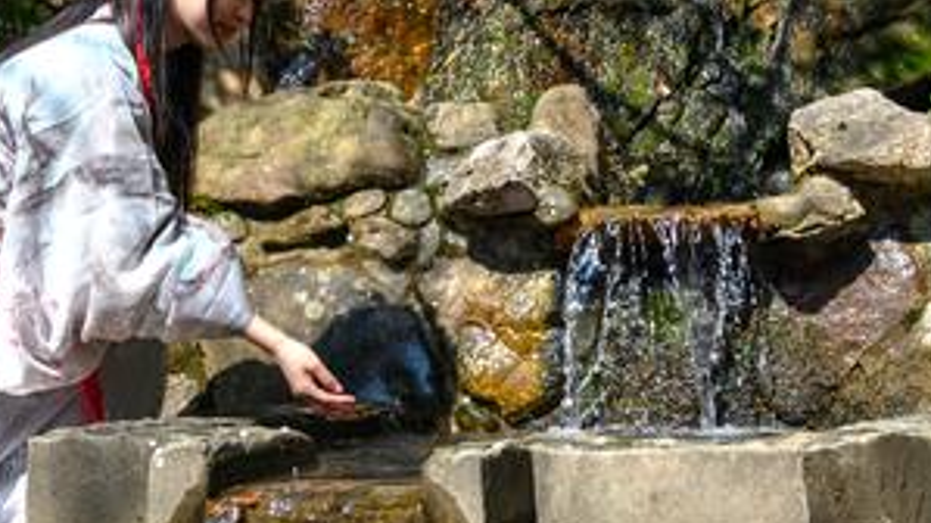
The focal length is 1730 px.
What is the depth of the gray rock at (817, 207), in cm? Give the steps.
Edges: (754, 212), (866, 207)
Real size ≈ 33.3 cm
Apparent size = √((866 − 754)² + (212 − 207)²) = 112 px
Distance = focal length × real size ÷ apparent size = 1730 × 33.3 ÷ 112 = 514.4 cm
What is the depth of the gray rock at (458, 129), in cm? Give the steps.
Edges: (425, 126), (499, 126)
Real size ≈ 24.3 cm
Apparent size = 499 − 425 = 74 px
Distance = focal length × real size ÷ apparent size = 1730 × 24.3 ÷ 74 = 568.1 cm
